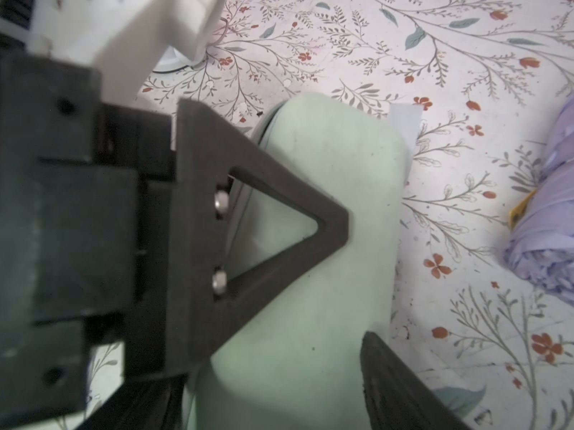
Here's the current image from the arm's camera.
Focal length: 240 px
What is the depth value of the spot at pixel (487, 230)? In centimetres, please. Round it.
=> I'd say 16 centimetres.
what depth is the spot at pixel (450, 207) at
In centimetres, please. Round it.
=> It's roughly 17 centimetres from the lens.
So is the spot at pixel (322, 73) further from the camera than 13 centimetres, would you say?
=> Yes.
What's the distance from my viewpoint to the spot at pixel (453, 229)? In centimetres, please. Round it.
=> That's 17 centimetres.
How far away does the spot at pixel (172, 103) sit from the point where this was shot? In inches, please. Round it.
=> Roughly 10 inches from the viewpoint.
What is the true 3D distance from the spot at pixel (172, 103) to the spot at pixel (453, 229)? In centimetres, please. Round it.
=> About 27 centimetres, straight-line.
